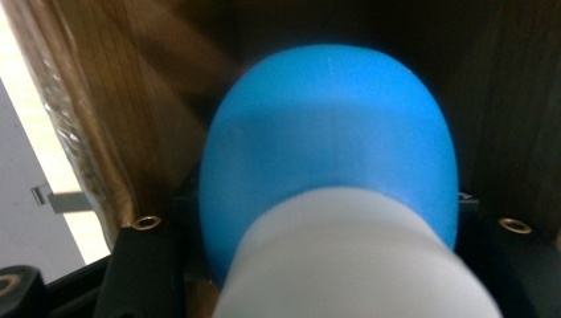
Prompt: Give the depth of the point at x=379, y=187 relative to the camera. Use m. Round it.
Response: ~0.07 meters

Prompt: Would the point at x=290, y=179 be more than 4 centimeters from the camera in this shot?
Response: Yes

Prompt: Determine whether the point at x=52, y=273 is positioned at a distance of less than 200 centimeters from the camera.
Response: Yes

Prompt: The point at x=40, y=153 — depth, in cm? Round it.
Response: ~26 centimeters

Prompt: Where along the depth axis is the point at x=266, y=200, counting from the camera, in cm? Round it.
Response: ~8 centimeters

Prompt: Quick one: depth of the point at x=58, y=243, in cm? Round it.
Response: ~115 centimeters

